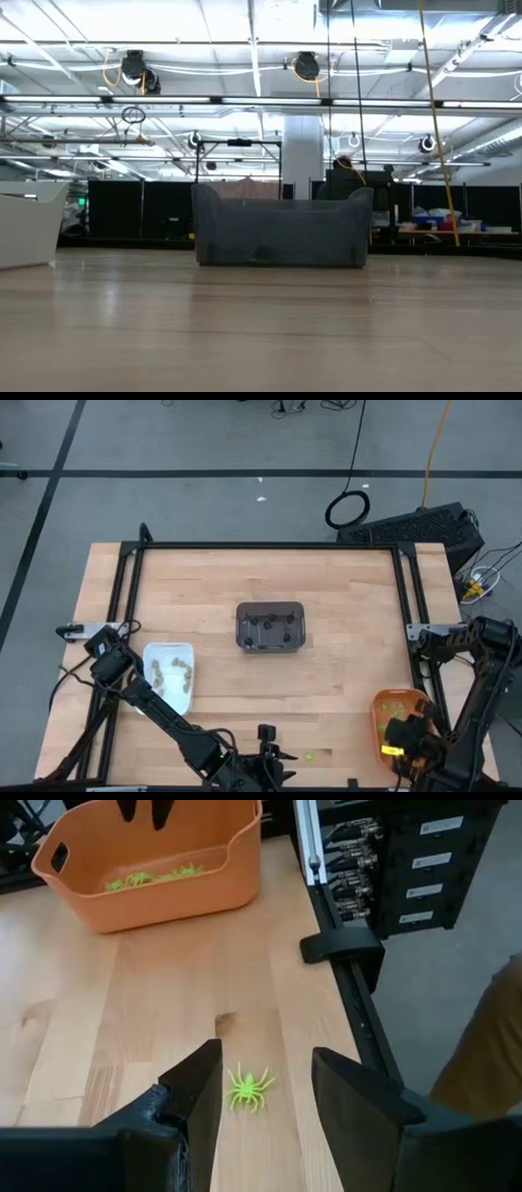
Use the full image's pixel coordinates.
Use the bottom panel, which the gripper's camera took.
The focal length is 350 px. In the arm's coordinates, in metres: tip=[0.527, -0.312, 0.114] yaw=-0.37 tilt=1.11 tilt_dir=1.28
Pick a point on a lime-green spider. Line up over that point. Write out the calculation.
Lime-green spider: at (247, 1087)
Going straight down, the gripper lands at: (281, 1172)
Offset right in the image ≈ -0.016 m
Offset up in the image ≈ 0.049 m
Image right, in the arm's axes = (cos(yaw), sin(yaw)) = (cos(-0.37), sin(-0.37)) = (0.932, -0.362)
Image up, in the arm's axes = (-sin(yaw), cos(yaw)) = (0.362, 0.932)
Move = offset right × image right + offset up × image up = -0.016 × (0.932, -0.362) + 0.049 × (0.362, 0.932) = (0.003, 0.051) m
Goal = tip + move = (0.527, -0.312) + (0.003, 0.051) = (0.530, -0.261) m
Length of the move = √(0.003² + 0.051²) = 0.051 m
Lined up before the move (within 0.02 m)? 0.051 ≥ 0.02, so no
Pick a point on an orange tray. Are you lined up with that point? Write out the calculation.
Orange tray: at (154, 867)
Going straight down, the gripper lands at: (281, 1172)
Offset right in the image ≈ -0.117 m
Offset up in the image ≈ 0.335 m
Image right, in the arm's axes = (cos(yaw), sin(yaw)) = (cos(-0.37), sin(-0.37)) = (0.932, -0.362)
Image up, in the arm's axes = (-sin(yaw), cos(yaw)) = (0.362, 0.932)
Move = offset right × image right + offset up × image up = -0.117 × (0.932, -0.362) + 0.335 × (0.362, 0.932) = (0.012, 0.355) m
Goal = tip + move = (0.527, -0.312) + (0.012, 0.355) = (0.539, 0.043) m
Length of the move = √(0.012² + 0.355²) = 0.355 m
Lined up (within 0.02 m)? 0.355 ≥ 0.02, so no
